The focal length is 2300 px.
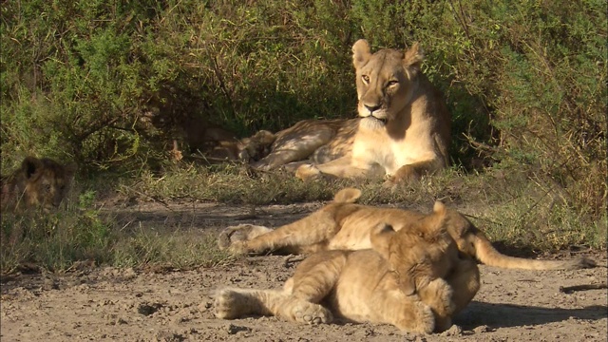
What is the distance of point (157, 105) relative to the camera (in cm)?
1937

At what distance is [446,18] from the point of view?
834 inches

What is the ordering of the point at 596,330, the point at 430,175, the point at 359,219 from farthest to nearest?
the point at 430,175, the point at 359,219, the point at 596,330

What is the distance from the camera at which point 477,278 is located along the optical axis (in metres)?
10.2

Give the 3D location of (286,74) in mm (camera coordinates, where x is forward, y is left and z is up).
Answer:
(21766, 166, 913)

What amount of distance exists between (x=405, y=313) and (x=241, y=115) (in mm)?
11711

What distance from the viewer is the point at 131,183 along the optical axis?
18.0 m

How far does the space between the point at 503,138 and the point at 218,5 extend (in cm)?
448

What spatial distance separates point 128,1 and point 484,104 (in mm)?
3571

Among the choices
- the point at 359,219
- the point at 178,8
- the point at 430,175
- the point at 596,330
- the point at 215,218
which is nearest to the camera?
the point at 596,330

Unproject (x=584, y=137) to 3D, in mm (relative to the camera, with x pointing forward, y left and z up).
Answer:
(15445, -1886, 227)

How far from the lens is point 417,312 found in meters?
9.88

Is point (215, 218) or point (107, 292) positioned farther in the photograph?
point (215, 218)

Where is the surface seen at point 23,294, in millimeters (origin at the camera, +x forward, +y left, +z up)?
(11992, 1464, -642)

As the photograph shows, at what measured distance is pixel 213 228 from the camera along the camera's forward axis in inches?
601

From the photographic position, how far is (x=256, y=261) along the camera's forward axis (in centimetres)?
1337

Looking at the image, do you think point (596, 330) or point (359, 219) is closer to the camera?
point (596, 330)

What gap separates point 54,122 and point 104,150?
944 mm

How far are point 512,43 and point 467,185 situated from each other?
1.38 m

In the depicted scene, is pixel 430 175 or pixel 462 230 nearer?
pixel 462 230

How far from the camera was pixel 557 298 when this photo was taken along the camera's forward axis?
11.9 meters

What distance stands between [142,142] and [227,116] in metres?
2.66

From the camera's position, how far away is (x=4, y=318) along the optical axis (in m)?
11.1
